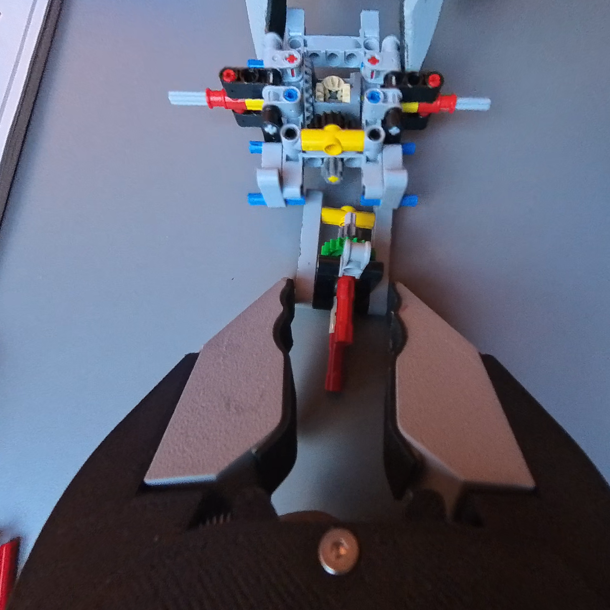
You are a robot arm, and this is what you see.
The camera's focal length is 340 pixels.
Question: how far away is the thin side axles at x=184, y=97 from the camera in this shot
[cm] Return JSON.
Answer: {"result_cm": 15.2}

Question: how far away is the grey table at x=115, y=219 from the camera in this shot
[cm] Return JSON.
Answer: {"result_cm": 17.4}

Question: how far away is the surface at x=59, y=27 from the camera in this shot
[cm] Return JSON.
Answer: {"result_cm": 21.1}

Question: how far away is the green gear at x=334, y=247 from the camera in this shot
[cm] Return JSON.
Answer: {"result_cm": 12.8}

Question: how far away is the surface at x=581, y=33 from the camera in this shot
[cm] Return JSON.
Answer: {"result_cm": 17.9}

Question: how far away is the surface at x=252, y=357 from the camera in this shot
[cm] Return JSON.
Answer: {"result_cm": 9.4}

